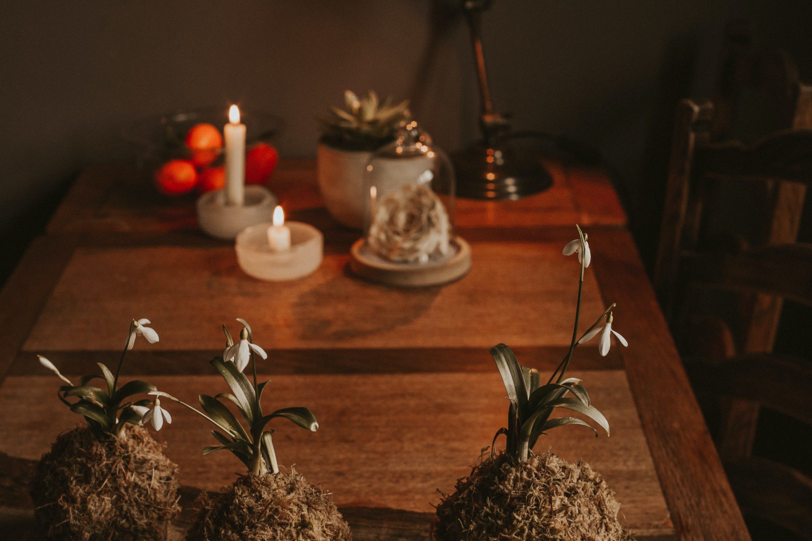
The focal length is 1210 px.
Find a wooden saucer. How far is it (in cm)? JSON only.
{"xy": [411, 271], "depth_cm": 123.6}
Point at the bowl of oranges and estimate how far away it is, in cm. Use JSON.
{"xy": [201, 150], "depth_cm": 141.8}
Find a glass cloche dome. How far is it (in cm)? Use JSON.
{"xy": [409, 200], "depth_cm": 124.2}
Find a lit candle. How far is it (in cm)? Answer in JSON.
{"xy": [234, 158], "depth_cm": 130.3}
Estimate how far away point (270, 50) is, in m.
1.572
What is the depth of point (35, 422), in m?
1.045
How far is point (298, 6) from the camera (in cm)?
154.7
